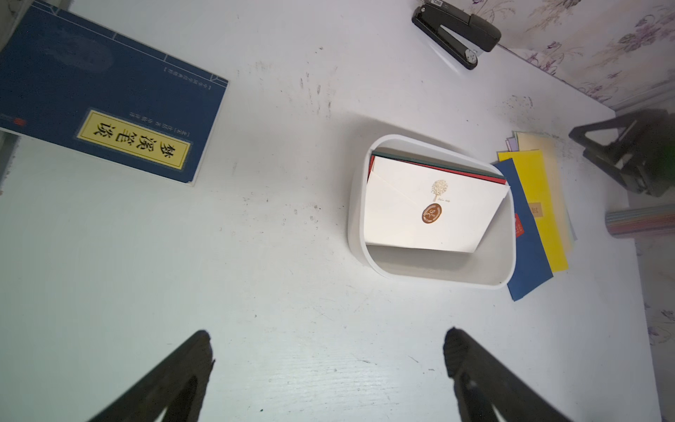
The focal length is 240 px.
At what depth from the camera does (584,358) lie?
0.449m

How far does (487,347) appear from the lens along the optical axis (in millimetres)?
372

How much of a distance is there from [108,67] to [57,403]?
11.79 inches

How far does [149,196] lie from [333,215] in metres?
0.206

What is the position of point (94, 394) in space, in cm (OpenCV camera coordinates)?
(-21.6, 15.8, 21.3)

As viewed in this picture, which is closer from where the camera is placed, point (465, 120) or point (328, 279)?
point (328, 279)

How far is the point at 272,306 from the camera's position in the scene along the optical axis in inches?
10.82

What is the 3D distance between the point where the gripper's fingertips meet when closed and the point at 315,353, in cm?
22.0

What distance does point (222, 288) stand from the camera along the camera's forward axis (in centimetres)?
26.0

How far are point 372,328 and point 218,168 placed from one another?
26.9 centimetres

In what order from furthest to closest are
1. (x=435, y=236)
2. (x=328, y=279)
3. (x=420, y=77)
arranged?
(x=420, y=77) → (x=435, y=236) → (x=328, y=279)

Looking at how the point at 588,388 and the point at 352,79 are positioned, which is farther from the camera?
the point at 588,388

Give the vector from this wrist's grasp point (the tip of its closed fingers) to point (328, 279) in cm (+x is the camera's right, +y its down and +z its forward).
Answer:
(-0.7, 3.5, 20.6)

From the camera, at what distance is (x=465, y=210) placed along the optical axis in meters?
0.330

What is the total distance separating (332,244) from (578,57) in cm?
73.0

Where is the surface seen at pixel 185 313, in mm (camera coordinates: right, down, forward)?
(-153, 103, 245)

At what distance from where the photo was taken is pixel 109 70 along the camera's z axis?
0.247 meters

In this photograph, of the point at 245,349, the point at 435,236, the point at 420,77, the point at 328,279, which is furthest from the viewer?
the point at 420,77

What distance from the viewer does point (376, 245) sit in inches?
12.53

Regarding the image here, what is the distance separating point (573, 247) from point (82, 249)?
784mm

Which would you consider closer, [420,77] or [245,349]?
[245,349]

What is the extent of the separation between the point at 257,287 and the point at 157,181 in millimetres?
152

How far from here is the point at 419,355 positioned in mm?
330

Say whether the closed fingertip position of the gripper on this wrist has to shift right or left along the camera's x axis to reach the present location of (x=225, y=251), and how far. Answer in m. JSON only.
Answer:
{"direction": "left", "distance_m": 0.122}

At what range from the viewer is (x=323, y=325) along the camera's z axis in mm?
291

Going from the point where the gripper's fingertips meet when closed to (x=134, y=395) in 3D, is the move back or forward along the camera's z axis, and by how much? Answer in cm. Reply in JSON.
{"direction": "back", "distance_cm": 3.3}

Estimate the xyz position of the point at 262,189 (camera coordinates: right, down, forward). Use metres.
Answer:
(-0.088, -0.021, 0.291)
